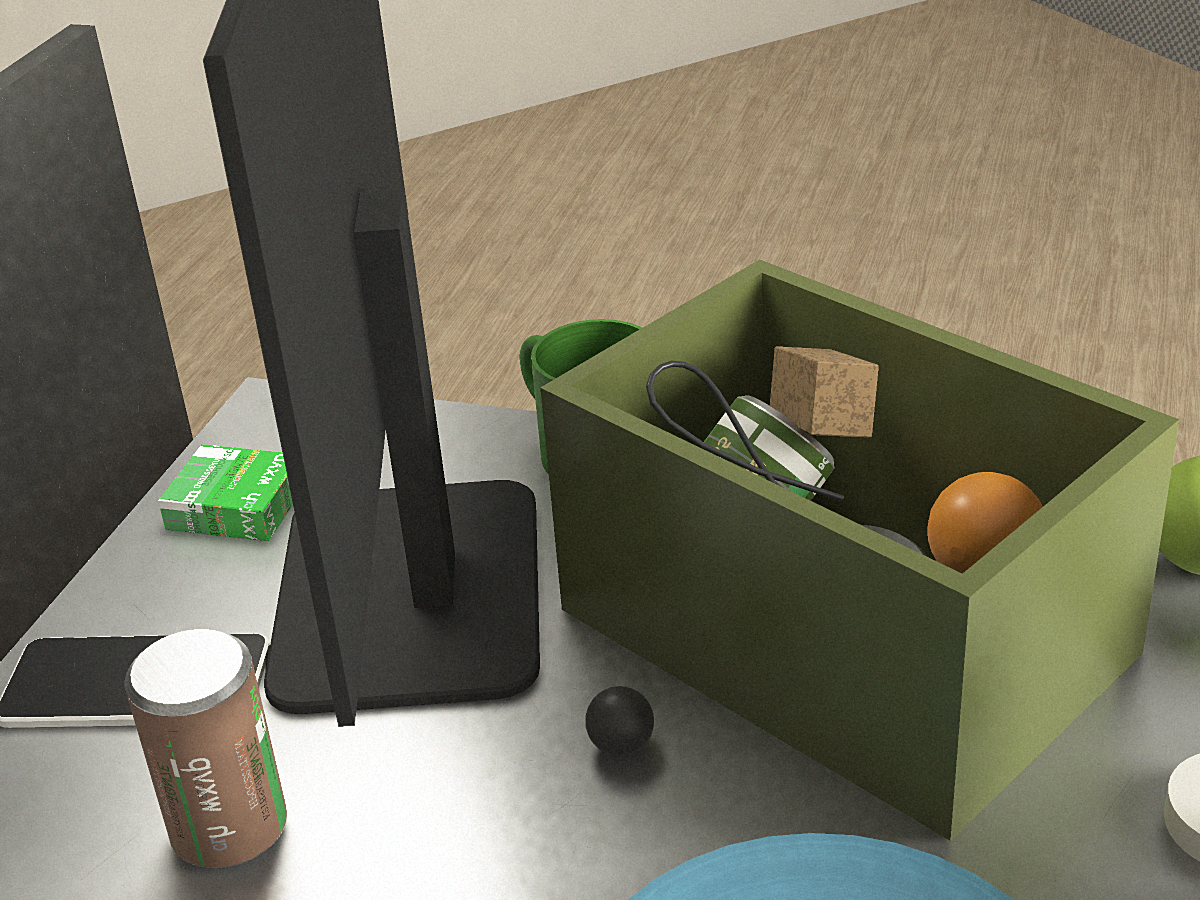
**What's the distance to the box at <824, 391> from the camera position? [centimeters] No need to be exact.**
~99 centimeters

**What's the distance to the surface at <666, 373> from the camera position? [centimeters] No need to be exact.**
~107 centimeters

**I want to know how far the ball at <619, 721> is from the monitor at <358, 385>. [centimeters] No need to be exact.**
~24 centimeters

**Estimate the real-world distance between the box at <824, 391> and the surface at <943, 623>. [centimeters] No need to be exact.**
~19 centimeters

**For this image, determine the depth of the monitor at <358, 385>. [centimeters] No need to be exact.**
~93 centimeters

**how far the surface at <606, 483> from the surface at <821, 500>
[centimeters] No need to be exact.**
~22 centimeters

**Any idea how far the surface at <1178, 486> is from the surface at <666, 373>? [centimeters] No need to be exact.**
~33 centimeters

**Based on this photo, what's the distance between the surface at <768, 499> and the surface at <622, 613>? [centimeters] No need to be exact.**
~18 centimeters

